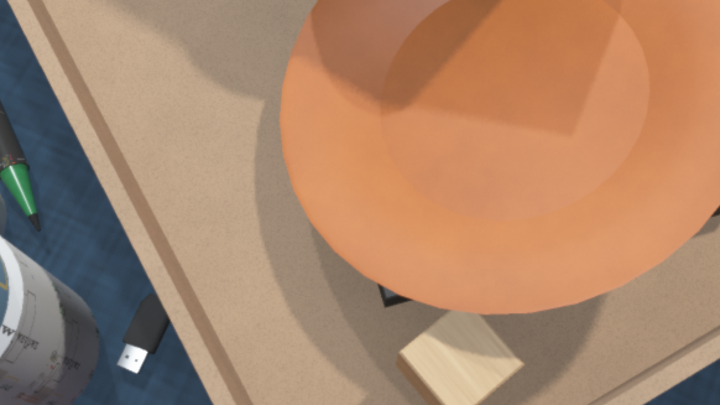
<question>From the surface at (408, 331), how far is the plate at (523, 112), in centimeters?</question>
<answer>Close to 12.9 centimetres.</answer>
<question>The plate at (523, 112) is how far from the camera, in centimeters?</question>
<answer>Around 46.1 centimetres.</answer>
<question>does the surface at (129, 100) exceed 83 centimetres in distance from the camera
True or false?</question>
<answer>False</answer>
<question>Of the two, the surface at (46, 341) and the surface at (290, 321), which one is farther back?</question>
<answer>The surface at (290, 321) lies farther out.</answer>
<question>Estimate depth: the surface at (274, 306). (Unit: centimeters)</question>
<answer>47.9 centimetres or so.</answer>
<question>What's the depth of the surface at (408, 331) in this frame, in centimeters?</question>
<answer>I'd say 47.4 centimetres.</answer>
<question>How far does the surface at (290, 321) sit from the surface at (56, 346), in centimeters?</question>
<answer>Around 12.2 centimetres, point to point.</answer>
